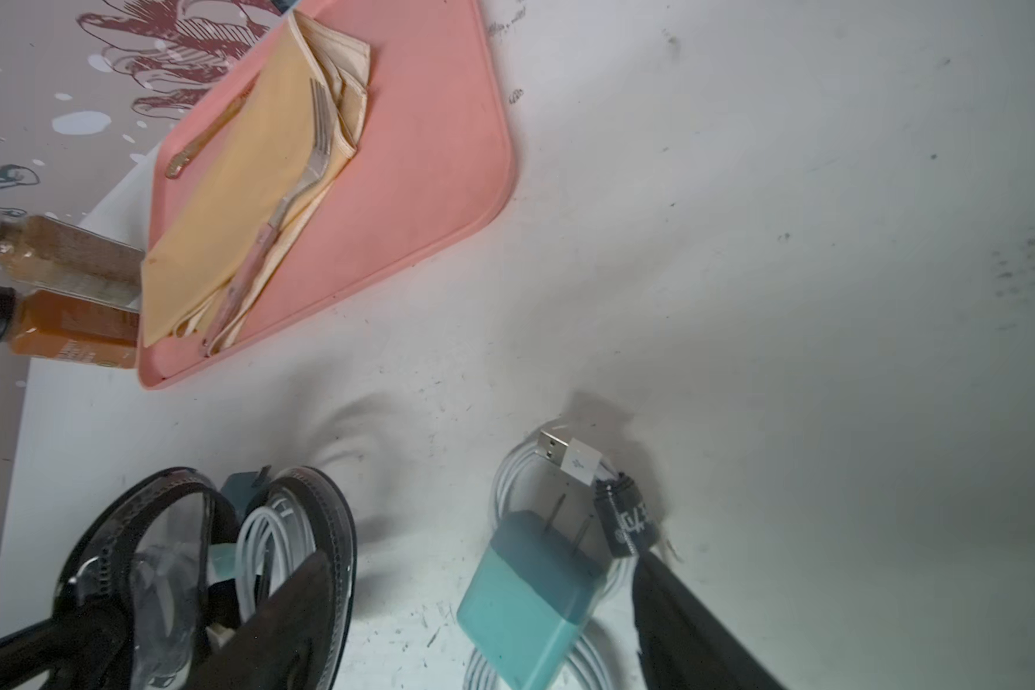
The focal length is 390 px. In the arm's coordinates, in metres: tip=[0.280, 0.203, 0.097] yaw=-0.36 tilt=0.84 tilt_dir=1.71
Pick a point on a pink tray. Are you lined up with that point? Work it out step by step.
Pink tray: at (470, 181)
Where the gripper would land if it went straight down: (579, 520)
Gap right in the image ≈ -0.051 m
Gap up in the image ≈ 0.170 m
Image right, in the arm's axes = (cos(yaw), sin(yaw)) = (cos(-0.36), sin(-0.36)) = (0.936, -0.352)
Image up, in the arm's axes = (-sin(yaw), cos(yaw)) = (0.352, 0.936)
Move = gap right × image right + gap up × image up = -0.051 × (0.936, -0.352) + 0.170 × (0.352, 0.936) = (0.012, 0.177) m
Target = tip + move = (0.280, 0.203) + (0.012, 0.177) = (0.292, 0.380) m
Distance to move = √(0.012² + 0.177²) = 0.177 m
Lined up (within 0.02 m)? 0.177 ≥ 0.02, so no
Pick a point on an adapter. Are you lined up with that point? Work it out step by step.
Adapter: at (530, 597)
Where the gripper would land if it went straight down: (579, 520)
Gap right in the image ≈ -0.009 m
Gap up in the image ≈ -0.021 m
Image right, in the arm's axes = (cos(yaw), sin(yaw)) = (cos(-0.36), sin(-0.36)) = (0.936, -0.352)
Image up, in the arm's axes = (-sin(yaw), cos(yaw)) = (0.352, 0.936)
Move = gap right × image right + gap up × image up = -0.009 × (0.936, -0.352) + (-0.021) × (0.352, 0.936) = (-0.016, -0.016) m
Target = tip + move = (0.280, 0.203) + (-0.016, -0.016) = (0.264, 0.187) m
Distance to move = √((-0.016)² + (-0.016)²) = 0.023 m
Lined up (within 0.02 m)? 0.023 ≥ 0.02, so no
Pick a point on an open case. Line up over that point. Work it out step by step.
Open case: at (317, 504)
Where the gripper would land if it went straight down: (579, 520)
Gap right in the image ≈ -0.099 m
Gap up in the image ≈ 0.007 m
Image right, in the arm's axes = (cos(yaw), sin(yaw)) = (cos(-0.36), sin(-0.36)) = (0.936, -0.352)
Image up, in the arm's axes = (-sin(yaw), cos(yaw)) = (0.352, 0.936)
Move = gap right × image right + gap up × image up = -0.099 × (0.936, -0.352) + 0.007 × (0.352, 0.936) = (-0.090, 0.041) m
Target = tip + move = (0.280, 0.203) + (-0.090, 0.041) = (0.190, 0.244) m
Distance to move = √((-0.090)² + 0.041²) = 0.099 m
Lined up before moving (within 0.02 m)? 0.099 ≥ 0.02, so no
